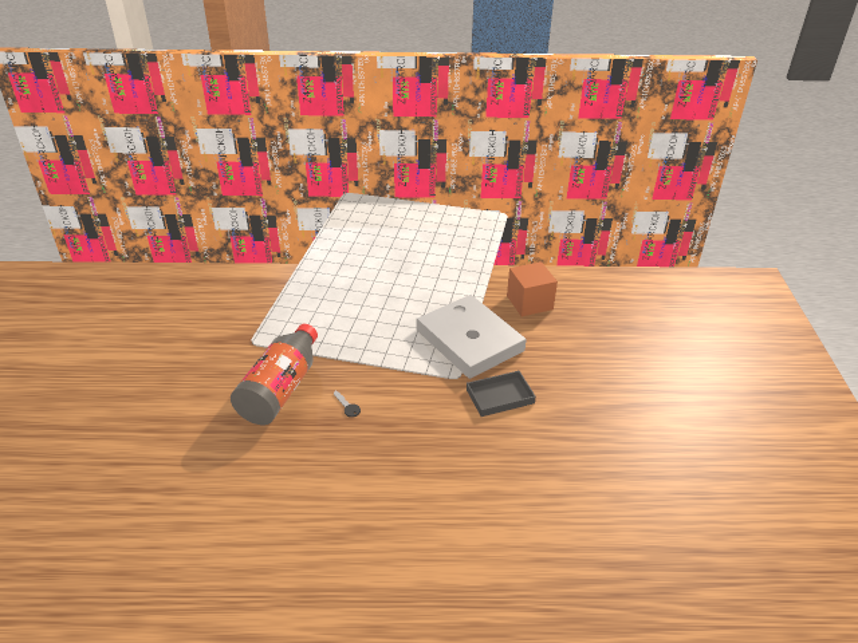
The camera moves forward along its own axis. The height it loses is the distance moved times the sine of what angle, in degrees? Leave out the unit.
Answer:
40
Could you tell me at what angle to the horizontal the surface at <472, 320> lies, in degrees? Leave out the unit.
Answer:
0
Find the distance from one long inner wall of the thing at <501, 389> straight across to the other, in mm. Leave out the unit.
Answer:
49
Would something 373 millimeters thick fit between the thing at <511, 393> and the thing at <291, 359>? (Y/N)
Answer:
N.
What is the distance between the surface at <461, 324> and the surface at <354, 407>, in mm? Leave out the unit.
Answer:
204
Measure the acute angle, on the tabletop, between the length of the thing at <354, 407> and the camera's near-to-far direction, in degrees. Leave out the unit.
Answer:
45
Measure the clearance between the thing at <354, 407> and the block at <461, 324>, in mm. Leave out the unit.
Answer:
149
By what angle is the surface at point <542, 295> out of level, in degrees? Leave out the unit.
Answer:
90
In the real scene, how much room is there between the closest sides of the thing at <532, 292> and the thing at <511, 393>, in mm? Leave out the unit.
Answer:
131
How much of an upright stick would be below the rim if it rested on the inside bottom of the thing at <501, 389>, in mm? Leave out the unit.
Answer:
11
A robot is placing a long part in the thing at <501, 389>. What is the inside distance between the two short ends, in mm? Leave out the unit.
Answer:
73
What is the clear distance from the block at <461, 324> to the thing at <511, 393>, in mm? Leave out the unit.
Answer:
15
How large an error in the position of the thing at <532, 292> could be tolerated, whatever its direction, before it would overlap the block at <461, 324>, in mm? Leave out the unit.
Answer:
48
